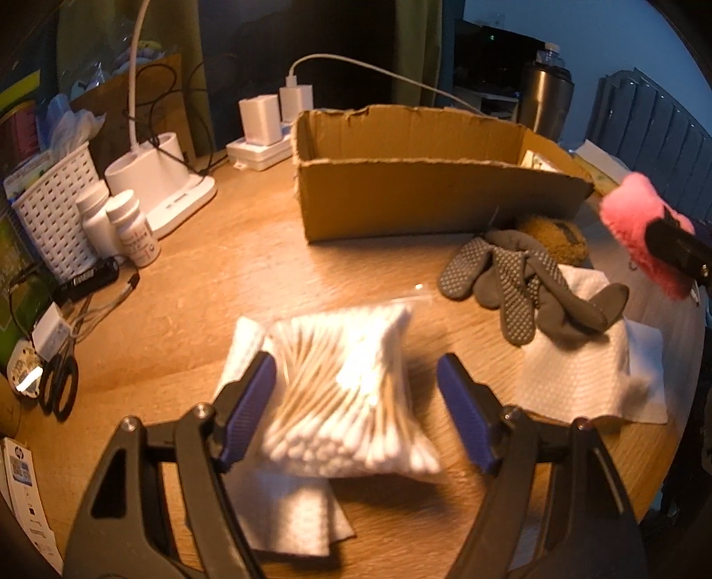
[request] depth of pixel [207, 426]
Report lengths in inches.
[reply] Close to 2.6 inches.
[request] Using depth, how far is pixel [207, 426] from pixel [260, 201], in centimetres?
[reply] About 21.5 centimetres apart.
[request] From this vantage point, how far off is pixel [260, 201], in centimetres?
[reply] It's roughly 23.7 centimetres from the lens.
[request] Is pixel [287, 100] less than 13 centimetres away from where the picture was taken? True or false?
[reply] false
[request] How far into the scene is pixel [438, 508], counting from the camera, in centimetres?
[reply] The depth is 8.8 centimetres.
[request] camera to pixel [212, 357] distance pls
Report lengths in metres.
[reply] About 0.137 metres from the camera.
